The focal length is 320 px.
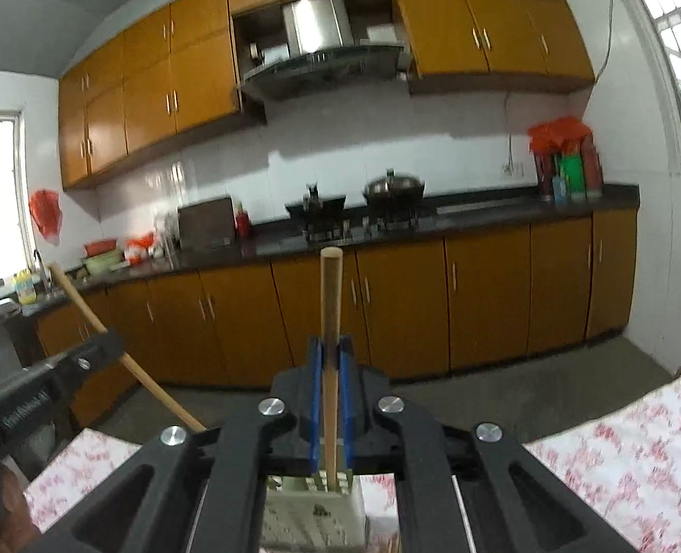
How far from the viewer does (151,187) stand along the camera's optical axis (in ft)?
6.315

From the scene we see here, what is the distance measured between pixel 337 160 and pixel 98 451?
173.6cm

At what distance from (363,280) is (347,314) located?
0.169 m

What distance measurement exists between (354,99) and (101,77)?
1.737 m

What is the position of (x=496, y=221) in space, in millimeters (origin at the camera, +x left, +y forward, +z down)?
(-656, 1206, -226)

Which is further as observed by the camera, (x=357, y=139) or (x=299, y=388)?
(x=357, y=139)

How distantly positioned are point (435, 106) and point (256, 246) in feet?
4.216

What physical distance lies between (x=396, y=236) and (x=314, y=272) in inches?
14.86

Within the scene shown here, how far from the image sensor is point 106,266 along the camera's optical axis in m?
1.794

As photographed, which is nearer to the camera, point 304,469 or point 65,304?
point 304,469

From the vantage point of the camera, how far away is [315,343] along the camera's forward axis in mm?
118

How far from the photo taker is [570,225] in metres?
1.157

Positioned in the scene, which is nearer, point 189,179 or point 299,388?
point 299,388

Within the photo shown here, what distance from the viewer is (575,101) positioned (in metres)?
1.359

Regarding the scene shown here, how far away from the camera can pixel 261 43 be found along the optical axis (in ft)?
5.102

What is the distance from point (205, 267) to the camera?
139.7 centimetres

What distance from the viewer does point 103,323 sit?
4.839ft

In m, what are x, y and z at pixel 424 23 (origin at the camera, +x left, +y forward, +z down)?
(-0.429, 1.149, -1.234)

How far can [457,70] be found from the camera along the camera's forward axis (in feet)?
3.968

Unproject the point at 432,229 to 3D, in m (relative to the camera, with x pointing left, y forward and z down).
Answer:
(-0.378, 1.249, -0.189)

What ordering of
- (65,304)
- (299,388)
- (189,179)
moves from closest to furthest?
1. (299,388)
2. (65,304)
3. (189,179)

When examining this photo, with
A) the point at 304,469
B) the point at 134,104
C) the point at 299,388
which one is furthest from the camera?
the point at 134,104

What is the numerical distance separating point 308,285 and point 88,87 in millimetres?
2084
